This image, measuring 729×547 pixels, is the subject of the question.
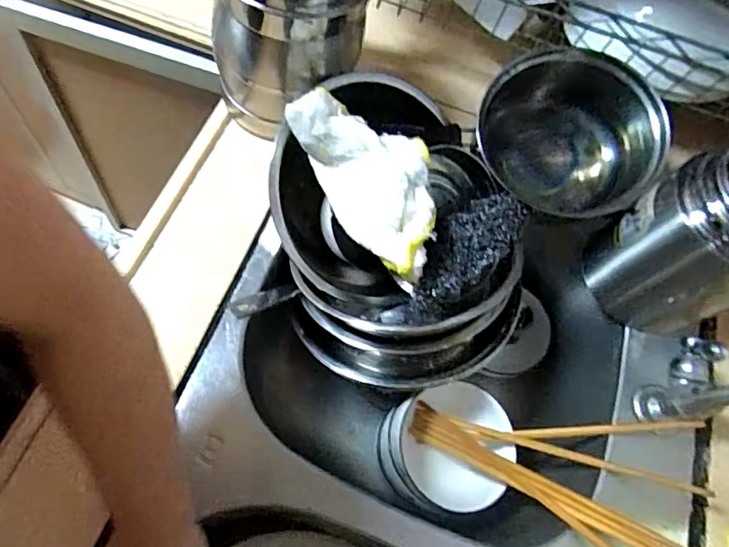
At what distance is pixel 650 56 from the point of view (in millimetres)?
497

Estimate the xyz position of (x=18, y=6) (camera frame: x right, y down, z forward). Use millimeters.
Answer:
(-446, -344, 591)

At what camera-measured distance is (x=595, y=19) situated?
18.66 inches

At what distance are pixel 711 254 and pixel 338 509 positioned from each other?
1.148 feet

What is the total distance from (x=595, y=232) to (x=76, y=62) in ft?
2.237

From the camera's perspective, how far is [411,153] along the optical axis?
0.426m

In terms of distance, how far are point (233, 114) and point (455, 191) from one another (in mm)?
247

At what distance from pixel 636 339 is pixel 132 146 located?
731mm

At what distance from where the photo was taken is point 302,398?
2.054ft

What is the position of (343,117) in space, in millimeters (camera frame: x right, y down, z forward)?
(-20, -133, 437)

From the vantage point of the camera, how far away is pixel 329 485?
0.430m

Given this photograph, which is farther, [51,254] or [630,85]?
[630,85]

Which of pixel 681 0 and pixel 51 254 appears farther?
pixel 681 0

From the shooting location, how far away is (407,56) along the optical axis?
61.5 cm

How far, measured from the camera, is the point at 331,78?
1.515 feet

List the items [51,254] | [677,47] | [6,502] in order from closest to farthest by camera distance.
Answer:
[51,254]
[6,502]
[677,47]

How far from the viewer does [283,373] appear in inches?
24.73

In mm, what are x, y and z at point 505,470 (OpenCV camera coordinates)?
(120, 171, 493)

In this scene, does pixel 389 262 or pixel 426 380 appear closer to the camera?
pixel 389 262

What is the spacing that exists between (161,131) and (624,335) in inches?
25.68

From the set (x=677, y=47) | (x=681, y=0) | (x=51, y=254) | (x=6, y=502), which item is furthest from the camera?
(x=681, y=0)

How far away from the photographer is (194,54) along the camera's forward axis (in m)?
0.603

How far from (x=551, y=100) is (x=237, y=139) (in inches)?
13.26
